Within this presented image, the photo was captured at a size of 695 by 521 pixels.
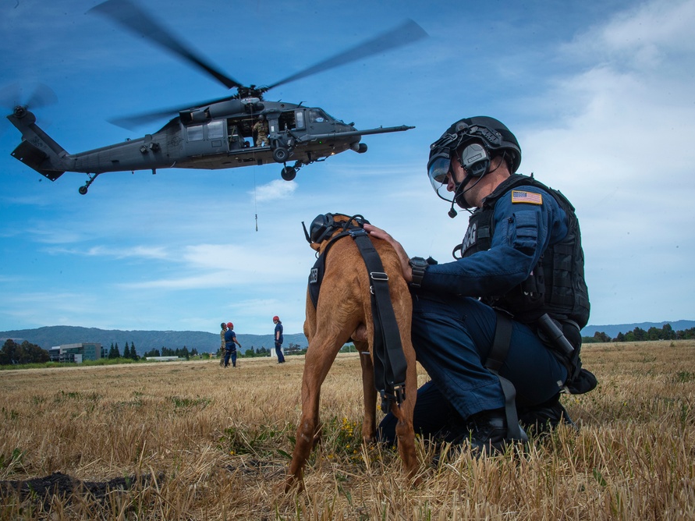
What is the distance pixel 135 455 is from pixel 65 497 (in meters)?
1.01

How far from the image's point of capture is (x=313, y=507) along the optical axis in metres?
1.90

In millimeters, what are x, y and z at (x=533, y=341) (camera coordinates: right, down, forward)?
(1172, 508, 3364)

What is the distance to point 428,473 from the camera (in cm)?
261

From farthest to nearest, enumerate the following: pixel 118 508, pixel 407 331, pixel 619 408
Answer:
1. pixel 619 408
2. pixel 407 331
3. pixel 118 508

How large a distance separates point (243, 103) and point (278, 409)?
1916cm

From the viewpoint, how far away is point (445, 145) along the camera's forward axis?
375 cm

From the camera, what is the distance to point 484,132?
364cm

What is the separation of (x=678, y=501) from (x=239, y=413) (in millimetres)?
3461

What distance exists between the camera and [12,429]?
168 inches

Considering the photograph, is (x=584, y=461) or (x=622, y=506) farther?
(x=584, y=461)

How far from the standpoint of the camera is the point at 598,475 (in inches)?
87.9

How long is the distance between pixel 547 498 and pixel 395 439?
156cm

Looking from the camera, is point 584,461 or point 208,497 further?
point 584,461

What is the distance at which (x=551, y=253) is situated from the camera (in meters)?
3.38

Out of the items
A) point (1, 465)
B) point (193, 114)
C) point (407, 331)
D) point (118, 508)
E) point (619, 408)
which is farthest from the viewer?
point (193, 114)

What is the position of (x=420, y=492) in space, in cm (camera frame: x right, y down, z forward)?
(31, 98, 225)

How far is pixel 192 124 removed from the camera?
2183 centimetres

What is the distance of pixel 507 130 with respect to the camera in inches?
146

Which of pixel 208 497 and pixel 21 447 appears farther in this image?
pixel 21 447

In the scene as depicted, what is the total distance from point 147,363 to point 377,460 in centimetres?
2818

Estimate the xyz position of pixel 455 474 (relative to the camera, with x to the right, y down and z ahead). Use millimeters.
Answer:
(468, 931, 2318)

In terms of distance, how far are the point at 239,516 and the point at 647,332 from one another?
32.5 metres
